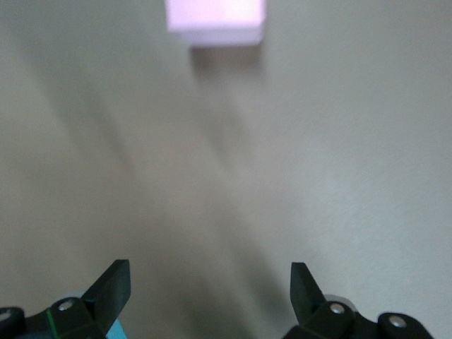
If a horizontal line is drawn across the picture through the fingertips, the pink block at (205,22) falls above it.
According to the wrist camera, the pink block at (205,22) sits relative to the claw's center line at 157 mm up.
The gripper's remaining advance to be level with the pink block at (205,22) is 26 mm.
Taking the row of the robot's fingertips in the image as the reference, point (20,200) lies above it.
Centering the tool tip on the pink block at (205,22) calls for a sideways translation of 5 mm left.
